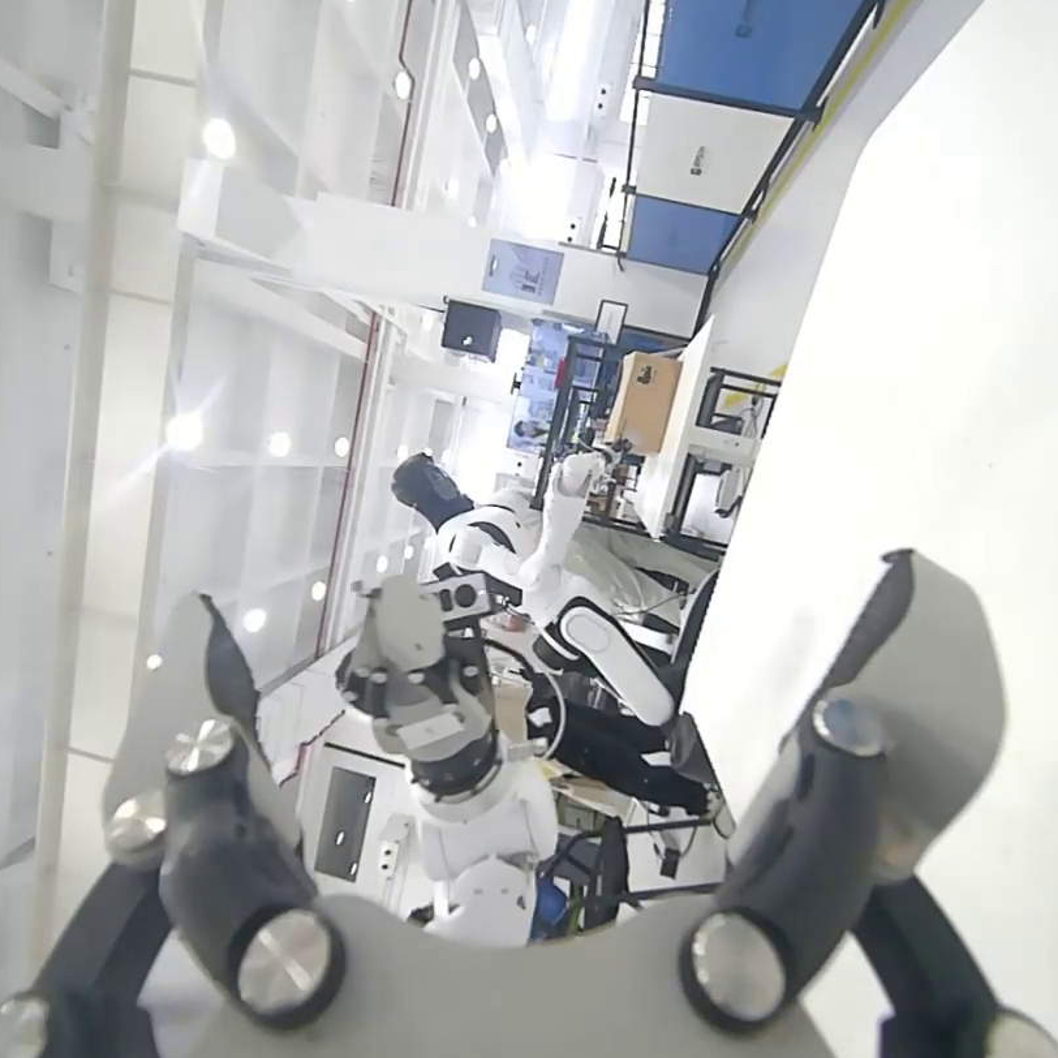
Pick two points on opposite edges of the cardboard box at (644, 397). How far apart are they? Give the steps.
Actual size ≈ 27.1 cm
Edges: (632, 448), (655, 354)
Apparent size = √((655 − 632)² + (448 − 354)²) = 97 px
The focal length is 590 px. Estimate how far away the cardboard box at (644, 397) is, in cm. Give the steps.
Depth = focal length × actual size ÷ apparent size = 590 × 27.1 ÷ 97 = 164.8 cm
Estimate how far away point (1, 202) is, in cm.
243.0
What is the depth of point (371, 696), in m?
0.332
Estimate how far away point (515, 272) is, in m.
4.450
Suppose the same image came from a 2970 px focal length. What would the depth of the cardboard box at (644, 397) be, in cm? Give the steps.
Depth = focal length × actual size ÷ apparent size = 2970 × 27.1 ÷ 97 = 829.8 cm
